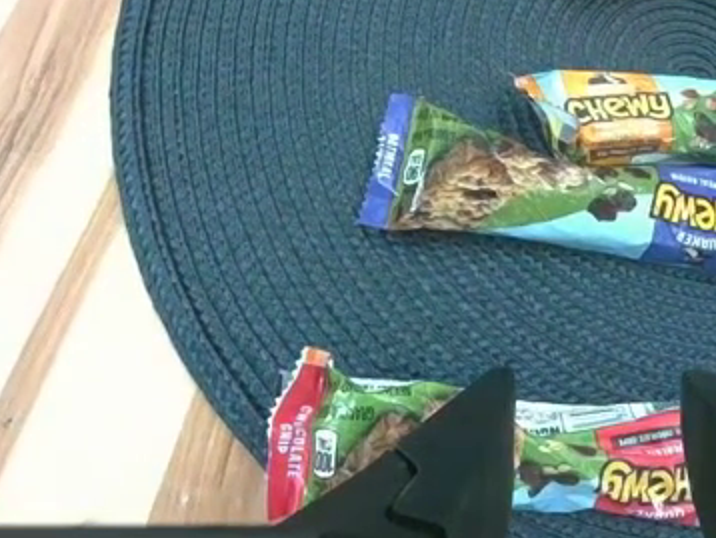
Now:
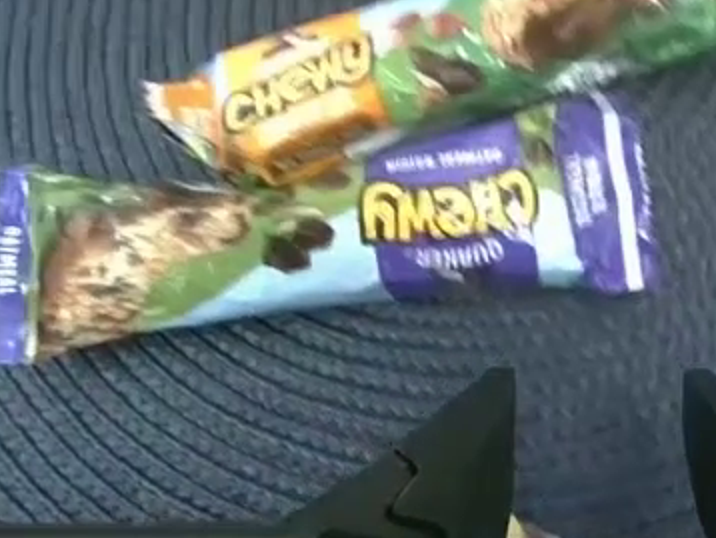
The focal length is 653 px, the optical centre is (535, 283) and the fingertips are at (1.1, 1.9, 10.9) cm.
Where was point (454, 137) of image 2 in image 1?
[706, 171]
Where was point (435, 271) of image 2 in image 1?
[683, 245]
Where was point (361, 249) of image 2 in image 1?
[646, 219]
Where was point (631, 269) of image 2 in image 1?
out of view
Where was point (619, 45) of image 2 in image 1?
out of view
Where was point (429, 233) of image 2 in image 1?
[689, 222]
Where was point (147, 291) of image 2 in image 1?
[502, 204]
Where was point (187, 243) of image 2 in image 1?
[545, 181]
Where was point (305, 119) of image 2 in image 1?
[626, 130]
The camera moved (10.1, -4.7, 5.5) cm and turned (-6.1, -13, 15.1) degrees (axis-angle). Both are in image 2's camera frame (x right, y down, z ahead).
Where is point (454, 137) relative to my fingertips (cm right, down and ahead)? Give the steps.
Same point in image 1: (706, 171)
Lens distortion: small
Corrected for the turn = (706, 171) rotated by (6.1, 13, -15.1) degrees = (833, 18)
Parallax in x = 833 - 454 = 379 px
Pixels from centre = 833 - 535 = 298 px
Depth = (focal length * move right - pixels from centre * move ahead) / parallax = (653 * 10.1 - 298 * 5.5) / 379 = (6595.3 - 1639) / 379 = 4956.3 / 379 = 13.1 cm
Right of the camera = (x - centre x) * depth / focal length = (454 - 535) * 13.1 / 653 = -1.6 cm
Down from the camera = (y - centre y) * depth / focal length = (137 - 283) * 13.1 / 653 = -2.9 cm
Offset = (right, down, depth) - fingertips = (-1.6, -2.9, 13.1) - (1.1, 1.9, 10.9) = (-2.7, -4.8, 2.2) cm
Between the fingers? no
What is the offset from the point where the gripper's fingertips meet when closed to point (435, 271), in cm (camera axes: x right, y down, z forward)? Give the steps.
Same point in image 1: (683, 245)
Lens distortion: small
Corrected for the turn = (683, 245) rotated by (6.1, 13, -15.1) degrees = (826, 107)
Parallax in x = 826 - 435 = 391 px
Pixels from centre = 826 - 535 = 291 px
Depth = (focal length * move right - pixels from centre * move ahead) / parallax = (653 * 10.1 - 291 * 5.5) / 391 = (6595.3 - 1600.5) / 391 = 4994.8 / 391 = 12.8 cm
Right of the camera = (x - centre x) * depth / focal length = (435 - 535) * 12.8 / 653 = -2.0 cm
Down from the camera = (y - centre y) * depth / focal length = (271 - 283) * 12.8 / 653 = -0.2 cm
Offset = (right, down, depth) - fingertips = (-2.0, -0.2, 12.8) - (1.1, 1.9, 10.9) = (-3.1, -2.1, 1.9) cm
Between the fingers? no
